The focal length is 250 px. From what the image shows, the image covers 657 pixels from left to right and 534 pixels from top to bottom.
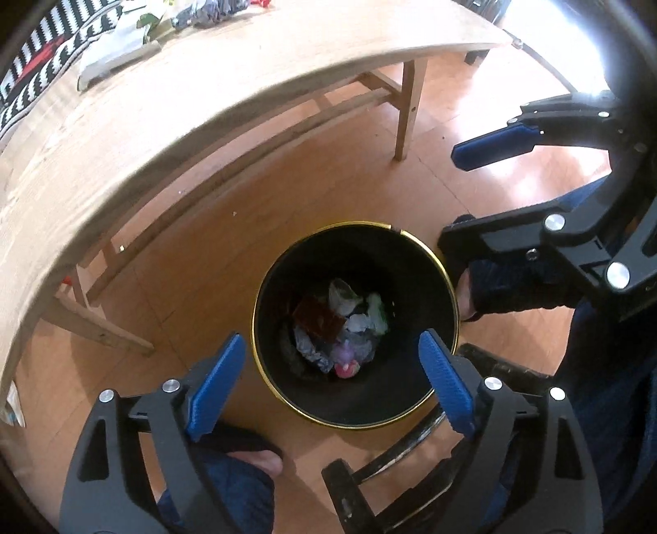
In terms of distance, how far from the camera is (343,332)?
0.47 meters

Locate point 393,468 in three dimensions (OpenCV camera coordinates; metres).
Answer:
(0.151, 0.477, 0.439)

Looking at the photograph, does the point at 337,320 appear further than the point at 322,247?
Yes

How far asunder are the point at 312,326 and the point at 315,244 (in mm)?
201

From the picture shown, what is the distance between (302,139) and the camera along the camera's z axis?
14.96 inches

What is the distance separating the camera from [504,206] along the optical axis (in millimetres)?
638

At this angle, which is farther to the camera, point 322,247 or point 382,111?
point 382,111

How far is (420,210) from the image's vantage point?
0.60 m

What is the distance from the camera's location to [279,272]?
29.2 cm

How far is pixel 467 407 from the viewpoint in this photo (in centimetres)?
6.4

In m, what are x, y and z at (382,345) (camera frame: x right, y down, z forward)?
(0.106, 0.158, 0.483)

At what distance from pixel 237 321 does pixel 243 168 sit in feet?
1.03

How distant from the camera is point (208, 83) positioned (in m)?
0.11

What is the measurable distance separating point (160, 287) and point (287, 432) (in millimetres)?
442

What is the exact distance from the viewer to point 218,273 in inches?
20.75

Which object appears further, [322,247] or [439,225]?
[439,225]

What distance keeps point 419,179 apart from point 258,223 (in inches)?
17.19
